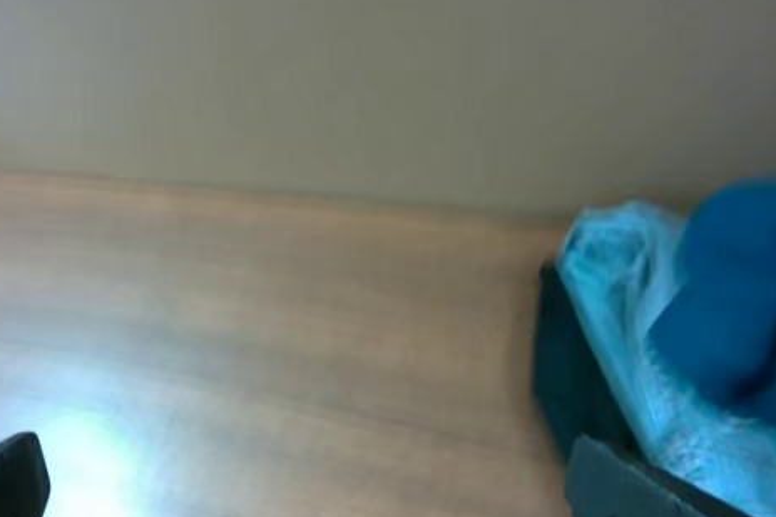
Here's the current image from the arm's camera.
**What left-right shift would put the TCP in line with the dark cloth @ 756,325?**
24.9cm right

**I need the approach-axis distance from the fingertips to the dark cloth @ 756,325.**
About 19.4cm

